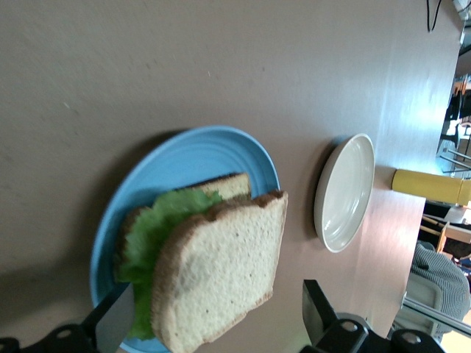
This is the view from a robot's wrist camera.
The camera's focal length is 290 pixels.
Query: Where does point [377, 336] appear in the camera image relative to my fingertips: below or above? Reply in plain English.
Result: Point [377, 336] appears below the fingertips in the camera image.
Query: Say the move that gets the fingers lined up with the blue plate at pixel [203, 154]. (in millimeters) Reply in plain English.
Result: In the wrist camera view, aligning the jaws with the blue plate at pixel [203, 154] takes a move of 19 millimetres to the left and 77 millimetres up.
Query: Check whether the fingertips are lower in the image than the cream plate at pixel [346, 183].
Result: Yes.
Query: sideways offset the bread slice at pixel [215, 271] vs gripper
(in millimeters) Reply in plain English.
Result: The off-center distance of the bread slice at pixel [215, 271] from the gripper centerline is 6 millimetres to the left.
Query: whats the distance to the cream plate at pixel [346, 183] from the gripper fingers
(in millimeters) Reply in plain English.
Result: Measured at the fingertips, my distance to the cream plate at pixel [346, 183] is 390 millimetres.
